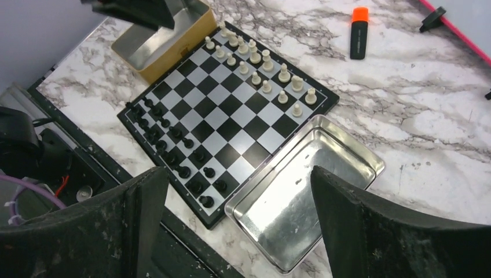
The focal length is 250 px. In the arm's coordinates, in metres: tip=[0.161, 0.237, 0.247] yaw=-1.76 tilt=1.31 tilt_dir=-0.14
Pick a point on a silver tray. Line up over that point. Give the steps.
Silver tray: pixel (270, 208)
Spot straight below the gripper: (277, 221)
Offset right in the image ≈ -0.010 m
Offset up in the image ≈ 0.017 m
Image right, in the arm's axes = (cos(yaw), sin(yaw)) = (cos(-1.76), sin(-1.76)) = (-0.188, -0.982)
Image up, in the arm's axes = (-sin(yaw), cos(yaw)) = (0.982, -0.188)
Move = offset right × image right + offset up × image up = -0.010 × (-0.188, -0.982) + 0.017 × (0.982, -0.188) = (0.019, 0.007) m
New position = tip + move = (0.161, 0.237) + (0.019, 0.007) = (0.180, 0.244) m
Distance to move = √(0.019² + 0.007²) = 0.02025 m
Lined up before the move (within 0.02 m)? 0.02025 ≥ 0.02, so no
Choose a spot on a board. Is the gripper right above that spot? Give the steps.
Board: pixel (205, 101)
Spot straight below the gripper: (277, 221)
Offset right in the image ≈ -0.112 m
Offset up in the image ≈ 0.201 m
Image right, in the arm's axes = (cos(yaw), sin(yaw)) = (cos(-1.76), sin(-1.76)) = (-0.188, -0.982)
Image up, in the arm's axes = (-sin(yaw), cos(yaw)) = (0.982, -0.188)
Move = offset right × image right + offset up × image up = -0.112 × (-0.188, -0.982) + 0.201 × (0.982, -0.188) = (0.218, 0.072) m
New position = tip + move = (0.161, 0.237) + (0.218, 0.072) = (0.379, 0.309) m
Distance to move = √(0.218² + 0.072²) = 0.230 m
Lined up (within 0.02 m)? 0.230 ≥ 0.02, so no
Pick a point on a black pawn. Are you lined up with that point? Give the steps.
Black pawn: pixel (208, 171)
Spot straight below the gripper: (277, 221)
Offset right in the image ≈ -0.097 m
Offset up in the image ≈ 0.073 m
Image right, in the arm's axes = (cos(yaw), sin(yaw)) = (cos(-1.76), sin(-1.76)) = (-0.188, -0.982)
Image up, in the arm's axes = (-sin(yaw), cos(yaw)) = (0.982, -0.188)
Move = offset right × image right + offset up × image up = -0.097 × (-0.188, -0.982) + 0.073 × (0.982, -0.188) = (0.090, 0.082) m
New position = tip + move = (0.161, 0.237) + (0.090, 0.082) = (0.251, 0.319) m
Distance to move = √(0.090² + 0.082²) = 0.122 m
Lined up (within 0.02 m)? 0.122 ≥ 0.02, so no
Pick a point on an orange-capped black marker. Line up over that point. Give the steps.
Orange-capped black marker: pixel (358, 31)
Spot straight below the gripper: (277, 221)
Offset right in the image ≈ 0.161 m
Offset up in the image ≈ 0.306 m
Image right, in the arm's axes = (cos(yaw), sin(yaw)) = (cos(-1.76), sin(-1.76)) = (-0.188, -0.982)
Image up, in the arm's axes = (-sin(yaw), cos(yaw)) = (0.982, -0.188)
Move = offset right × image right + offset up × image up = 0.161 × (-0.188, -0.982) + 0.306 × (0.982, -0.188) = (0.270, -0.216) m
New position = tip + move = (0.161, 0.237) + (0.270, -0.216) = (0.431, 0.021) m
Distance to move = √(0.270² + (-0.216)²) = 0.346 m
Lined up before the move (within 0.02 m)? 0.346 ≥ 0.02, so no
